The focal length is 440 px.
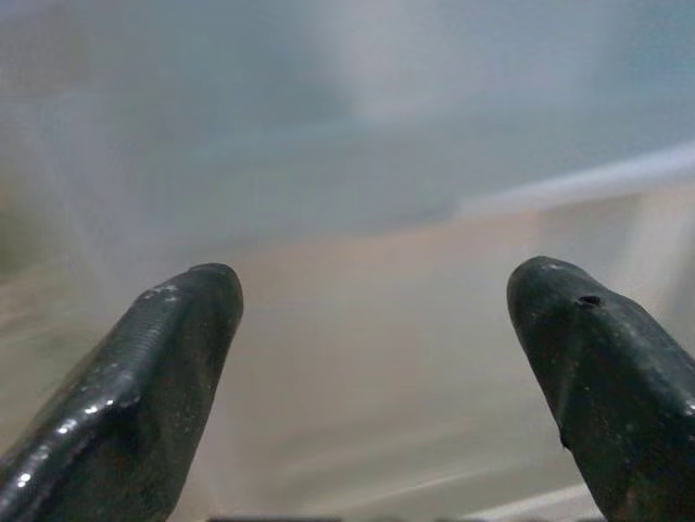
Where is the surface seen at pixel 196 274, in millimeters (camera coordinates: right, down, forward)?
(-29, 3, 85)

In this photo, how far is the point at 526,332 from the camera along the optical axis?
92mm

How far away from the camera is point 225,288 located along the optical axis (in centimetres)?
9.0

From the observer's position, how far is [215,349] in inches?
3.31

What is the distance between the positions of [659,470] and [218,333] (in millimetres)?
73

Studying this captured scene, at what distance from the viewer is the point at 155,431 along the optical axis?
2.46 inches

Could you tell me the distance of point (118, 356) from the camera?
6.1 centimetres

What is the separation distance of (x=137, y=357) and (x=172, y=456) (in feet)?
0.06

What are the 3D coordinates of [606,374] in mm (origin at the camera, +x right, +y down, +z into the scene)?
(39, 17, 67)

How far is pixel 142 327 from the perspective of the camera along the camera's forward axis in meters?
0.07

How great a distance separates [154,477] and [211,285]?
0.03m

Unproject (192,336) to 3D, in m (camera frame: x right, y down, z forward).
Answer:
(-0.026, 0.012, 0.073)

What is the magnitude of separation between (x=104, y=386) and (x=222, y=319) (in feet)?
0.10

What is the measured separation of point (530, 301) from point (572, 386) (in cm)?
1.9

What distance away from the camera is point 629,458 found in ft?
0.20

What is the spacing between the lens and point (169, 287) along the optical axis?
0.08 meters

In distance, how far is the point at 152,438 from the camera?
62 millimetres
